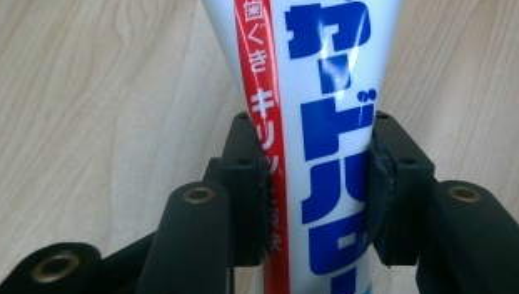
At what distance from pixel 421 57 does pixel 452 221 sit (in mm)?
118

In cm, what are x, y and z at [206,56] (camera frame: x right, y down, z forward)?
(-2.5, -4.3, 17.2)

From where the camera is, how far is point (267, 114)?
0.277ft

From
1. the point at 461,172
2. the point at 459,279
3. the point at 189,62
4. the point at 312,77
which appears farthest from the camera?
the point at 189,62

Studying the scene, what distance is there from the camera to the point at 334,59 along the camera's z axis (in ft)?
0.26

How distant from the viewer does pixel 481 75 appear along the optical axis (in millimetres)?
157

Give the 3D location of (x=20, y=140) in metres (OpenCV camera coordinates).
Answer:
(-0.108, -0.003, 0.172)

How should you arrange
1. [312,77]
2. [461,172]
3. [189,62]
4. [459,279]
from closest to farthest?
1. [459,279]
2. [312,77]
3. [461,172]
4. [189,62]

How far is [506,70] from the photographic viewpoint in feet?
0.51

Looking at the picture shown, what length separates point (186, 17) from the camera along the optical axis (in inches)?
7.01

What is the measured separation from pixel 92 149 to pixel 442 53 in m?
0.17

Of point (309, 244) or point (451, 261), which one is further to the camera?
point (309, 244)

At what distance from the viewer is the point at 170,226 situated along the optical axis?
0.07 m

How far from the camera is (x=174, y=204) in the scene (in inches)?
2.92

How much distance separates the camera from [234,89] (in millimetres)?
167

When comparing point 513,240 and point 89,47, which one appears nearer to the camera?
point 513,240

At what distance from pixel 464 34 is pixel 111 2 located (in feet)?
0.56

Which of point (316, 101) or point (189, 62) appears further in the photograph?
point (189, 62)

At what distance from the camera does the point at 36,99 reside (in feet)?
0.58

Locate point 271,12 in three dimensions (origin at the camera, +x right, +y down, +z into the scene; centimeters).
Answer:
(0.3, -2.9, 7.8)

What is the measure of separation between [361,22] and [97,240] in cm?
13.8

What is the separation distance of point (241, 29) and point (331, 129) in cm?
3.1

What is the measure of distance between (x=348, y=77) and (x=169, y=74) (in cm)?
11.1
